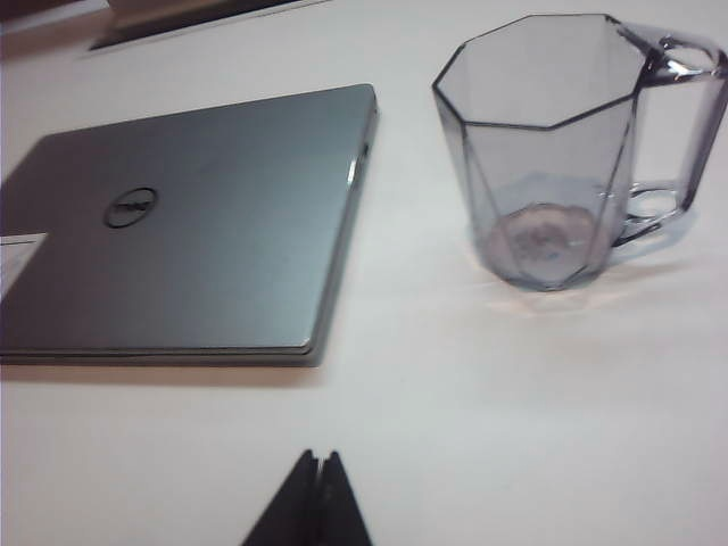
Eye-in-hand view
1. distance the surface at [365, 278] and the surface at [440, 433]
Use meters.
0.100 meters
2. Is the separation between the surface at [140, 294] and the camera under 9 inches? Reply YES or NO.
NO
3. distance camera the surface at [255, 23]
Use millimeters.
565 millimeters
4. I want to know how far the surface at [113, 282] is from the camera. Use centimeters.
31.7 centimeters
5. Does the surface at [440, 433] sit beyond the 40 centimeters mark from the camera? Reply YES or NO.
NO
